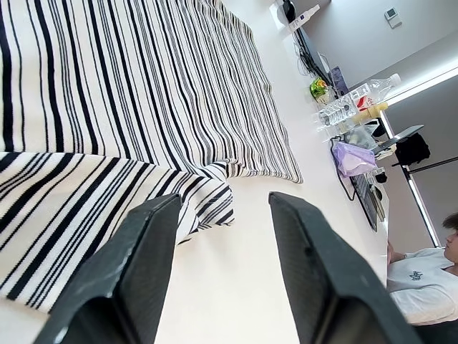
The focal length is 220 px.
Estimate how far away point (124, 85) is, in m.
0.161
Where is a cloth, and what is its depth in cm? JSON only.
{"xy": [137, 100], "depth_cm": 16.6}
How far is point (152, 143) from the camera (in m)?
0.161
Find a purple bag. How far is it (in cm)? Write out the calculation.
Location: (355, 160)
Endpoints: (336, 161), (373, 152)
Apparent size = sqrt((373 - 336)^2 + (161 - 152)^2) = 38 px
Real size: about 11.4 cm
Depth = focal length * real size / apparent size = 220 * 11.4 / 38 = 66.0 cm
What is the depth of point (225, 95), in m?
0.276
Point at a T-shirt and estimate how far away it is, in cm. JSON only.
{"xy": [424, 290], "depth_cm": 82.6}
